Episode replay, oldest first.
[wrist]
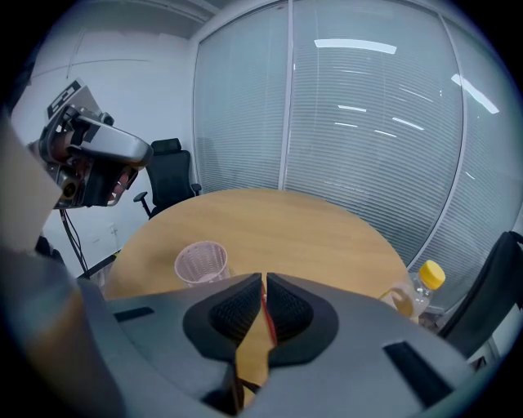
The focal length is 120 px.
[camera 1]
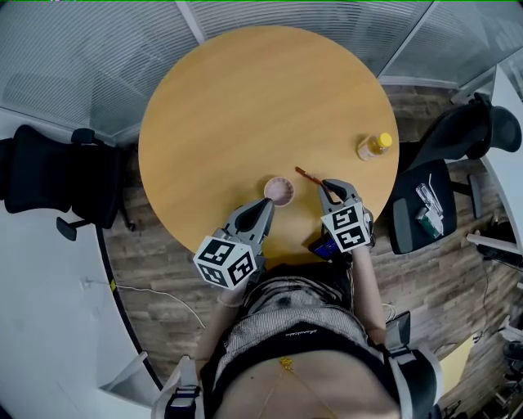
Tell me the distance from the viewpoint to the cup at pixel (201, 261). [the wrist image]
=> 22.0 cm
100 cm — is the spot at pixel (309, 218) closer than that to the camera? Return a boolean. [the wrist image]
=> true
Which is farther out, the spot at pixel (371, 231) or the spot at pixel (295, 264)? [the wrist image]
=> the spot at pixel (371, 231)
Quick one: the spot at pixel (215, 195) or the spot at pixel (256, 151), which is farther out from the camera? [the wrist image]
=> the spot at pixel (256, 151)
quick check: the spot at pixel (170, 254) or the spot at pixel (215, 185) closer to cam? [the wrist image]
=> the spot at pixel (170, 254)
